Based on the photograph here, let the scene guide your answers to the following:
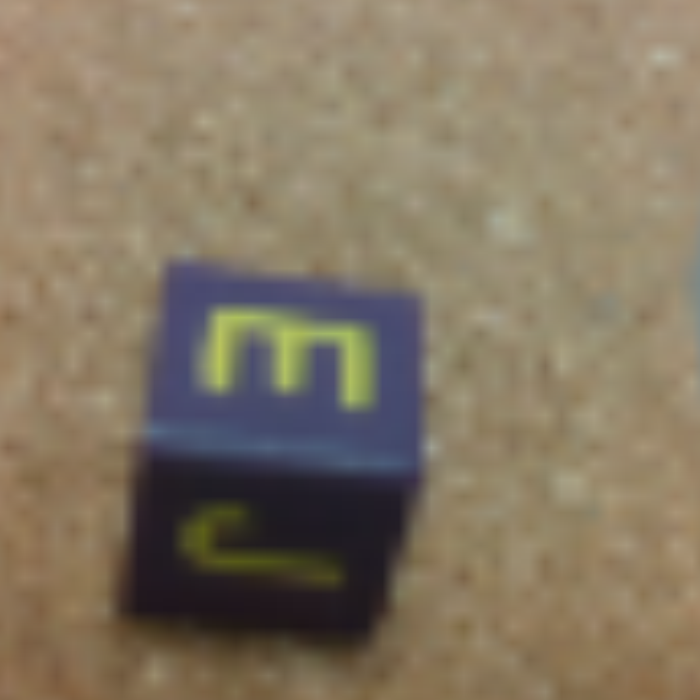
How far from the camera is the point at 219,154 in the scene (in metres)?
0.298

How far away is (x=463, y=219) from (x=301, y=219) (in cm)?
2.9

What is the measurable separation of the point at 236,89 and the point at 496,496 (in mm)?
100

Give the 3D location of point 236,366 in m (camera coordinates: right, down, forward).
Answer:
(-0.014, 0.002, 0.217)

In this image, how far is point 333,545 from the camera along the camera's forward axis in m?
0.217

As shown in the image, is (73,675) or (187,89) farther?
(187,89)

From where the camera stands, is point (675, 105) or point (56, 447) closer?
point (56, 447)

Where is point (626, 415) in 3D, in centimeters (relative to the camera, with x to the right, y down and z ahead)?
(4.4, 1.0, 27.0)

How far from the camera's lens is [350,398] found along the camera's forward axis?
0.707 ft

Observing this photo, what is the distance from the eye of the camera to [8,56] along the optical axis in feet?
1.009

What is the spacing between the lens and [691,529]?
10.05 inches

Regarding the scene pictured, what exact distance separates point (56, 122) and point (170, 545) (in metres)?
0.106

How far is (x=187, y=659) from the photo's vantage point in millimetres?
226

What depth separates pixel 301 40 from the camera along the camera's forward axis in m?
0.326

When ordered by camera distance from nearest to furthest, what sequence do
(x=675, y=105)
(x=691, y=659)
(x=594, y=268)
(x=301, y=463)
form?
1. (x=301, y=463)
2. (x=691, y=659)
3. (x=594, y=268)
4. (x=675, y=105)

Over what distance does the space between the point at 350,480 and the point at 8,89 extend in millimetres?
126

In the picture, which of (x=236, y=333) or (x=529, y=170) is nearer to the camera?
(x=236, y=333)

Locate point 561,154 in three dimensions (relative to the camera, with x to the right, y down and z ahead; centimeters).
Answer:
(3.9, -3.6, 31.4)

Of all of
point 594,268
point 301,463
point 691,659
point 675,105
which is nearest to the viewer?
point 301,463

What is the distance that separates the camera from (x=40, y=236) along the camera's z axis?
10.91 inches

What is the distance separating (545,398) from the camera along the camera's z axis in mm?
269

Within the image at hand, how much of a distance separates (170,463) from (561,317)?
3.78 inches
